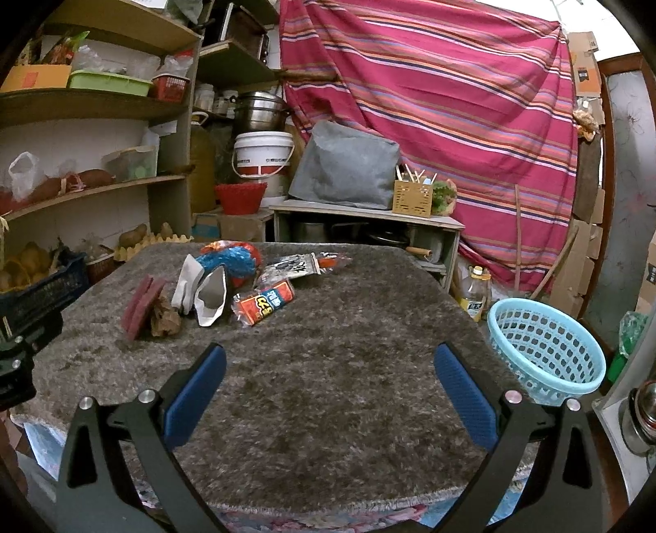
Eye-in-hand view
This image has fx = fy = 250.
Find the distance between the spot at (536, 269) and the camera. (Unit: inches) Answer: 47.7 inches
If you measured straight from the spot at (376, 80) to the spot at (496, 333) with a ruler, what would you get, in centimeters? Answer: 128.7 centimeters
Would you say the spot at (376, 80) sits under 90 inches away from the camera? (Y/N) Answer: Y
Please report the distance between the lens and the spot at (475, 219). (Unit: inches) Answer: 47.9 inches
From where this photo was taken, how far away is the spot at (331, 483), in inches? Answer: 5.2 inches
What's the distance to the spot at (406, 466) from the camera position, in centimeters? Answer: 14.2 centimeters
